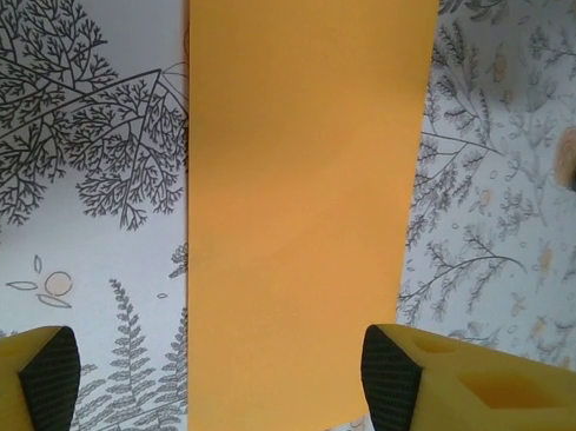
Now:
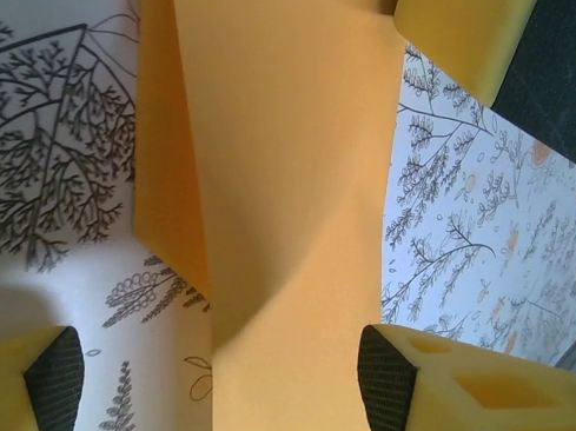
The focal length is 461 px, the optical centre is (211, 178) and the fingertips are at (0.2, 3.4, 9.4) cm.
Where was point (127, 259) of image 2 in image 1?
[185, 228]
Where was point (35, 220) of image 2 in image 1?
[127, 194]
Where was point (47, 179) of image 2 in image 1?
[135, 167]
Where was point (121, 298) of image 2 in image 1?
[182, 257]
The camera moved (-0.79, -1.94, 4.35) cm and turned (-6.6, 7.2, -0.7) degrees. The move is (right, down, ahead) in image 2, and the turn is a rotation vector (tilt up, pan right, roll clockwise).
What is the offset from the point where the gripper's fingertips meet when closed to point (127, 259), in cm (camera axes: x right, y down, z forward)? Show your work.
Same point in image 1: (185, 228)
Lens distortion: small
Without the rotation = (185, 228) rotated by (6.6, -7.2, 0.7) degrees = (126, 174)
Disparity in y = 174 - 259 = -85 px
Pixels from centre = 174 - 178 = -4 px
Depth = (focal length * move down - pixels from centre * move ahead) / disparity = (461 * (-1.94) - (-4) * 4.35) / (-85) = (-894.34 - (-17.4)) / (-85) = -876.94 / (-85) = 10.3 cm
Right of the camera = (x - centre x) * depth / focal length = (127 - 211) * 10.3 / 461 = -1.9 cm
Down from the camera = (y - centre y) * depth / focal length = (259 - 178) * 10.3 / 461 = 1.8 cm
From the fingertips = (right, down, depth) - fingertips = (-1.9, 1.8, 10.3) - (0.2, 3.4, 9.4) = (-2.1, -1.6, 0.9) cm
Between the fingers? no
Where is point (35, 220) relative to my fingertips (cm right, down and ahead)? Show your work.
Same point in image 1: (127, 194)
Lens distortion: small
Without the rotation = (127, 194) rotated by (6.6, -7.2, 0.7) degrees = (65, 139)
Disparity in y = 139 - 220 = -81 px
Pixels from centre = 139 - 178 = -39 px
Depth = (focal length * move down - pixels from centre * move ahead) / disparity = (461 * (-1.94) - (-39) * 4.35) / (-81) = (-894.34 - (-169.65)) / (-81) = -724.69 / (-81) = 8.9 cm
Right of the camera = (x - centre x) * depth / focal length = (35 - 211) * 8.9 / 461 = -3.4 cm
Down from the camera = (y - centre y) * depth / focal length = (220 - 178) * 8.9 / 461 = 0.8 cm
From the fingertips = (right, down, depth) - fingertips = (-3.4, 0.8, 8.9) - (0.2, 3.4, 9.4) = (-3.6, -2.6, -0.5) cm
Between the fingers? no
